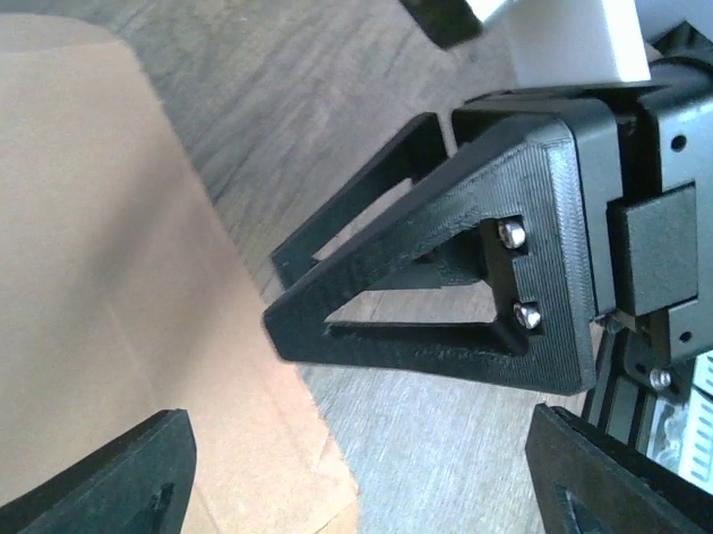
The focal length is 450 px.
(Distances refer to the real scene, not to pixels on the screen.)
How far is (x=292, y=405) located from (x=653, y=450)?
29.6 centimetres

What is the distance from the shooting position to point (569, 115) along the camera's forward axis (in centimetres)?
8.5

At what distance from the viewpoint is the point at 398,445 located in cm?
27.7

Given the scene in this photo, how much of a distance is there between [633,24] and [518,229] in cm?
5.4

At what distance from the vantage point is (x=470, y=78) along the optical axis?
37.0 centimetres

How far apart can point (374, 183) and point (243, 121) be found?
0.178 meters

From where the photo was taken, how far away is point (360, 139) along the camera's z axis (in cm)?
32.3

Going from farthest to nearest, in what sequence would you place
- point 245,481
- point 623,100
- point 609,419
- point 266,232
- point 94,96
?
1. point 609,419
2. point 266,232
3. point 94,96
4. point 245,481
5. point 623,100

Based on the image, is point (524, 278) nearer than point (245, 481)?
Yes

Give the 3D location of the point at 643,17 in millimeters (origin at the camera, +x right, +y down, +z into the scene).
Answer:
(318, -276, 487)

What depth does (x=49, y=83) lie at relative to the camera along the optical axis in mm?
207

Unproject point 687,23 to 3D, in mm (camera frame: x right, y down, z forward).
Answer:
(363, -267, 483)

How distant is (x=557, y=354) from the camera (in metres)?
0.102

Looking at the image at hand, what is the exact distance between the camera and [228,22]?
0.313 m

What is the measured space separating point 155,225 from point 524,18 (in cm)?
17.1

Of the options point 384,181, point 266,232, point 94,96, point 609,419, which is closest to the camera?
point 384,181

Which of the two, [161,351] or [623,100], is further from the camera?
[161,351]

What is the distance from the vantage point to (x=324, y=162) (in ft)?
1.014

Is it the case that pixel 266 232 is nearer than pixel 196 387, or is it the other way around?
pixel 196 387

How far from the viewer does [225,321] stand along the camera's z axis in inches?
8.09

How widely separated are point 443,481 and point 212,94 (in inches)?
11.61

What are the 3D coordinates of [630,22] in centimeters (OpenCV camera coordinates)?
(6.1, -5.5, 9.8)

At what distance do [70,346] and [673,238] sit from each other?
211 millimetres
